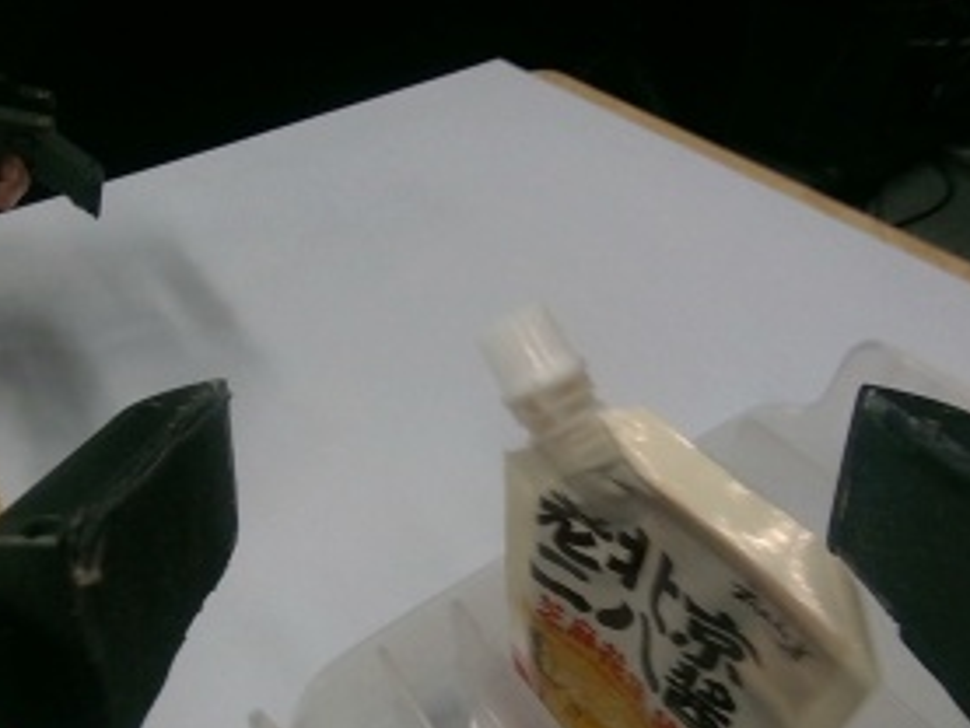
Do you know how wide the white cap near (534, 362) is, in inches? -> 0.6 inches
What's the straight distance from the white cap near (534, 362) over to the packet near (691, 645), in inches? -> 2.7 inches
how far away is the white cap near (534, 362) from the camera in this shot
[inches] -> 6.2 inches
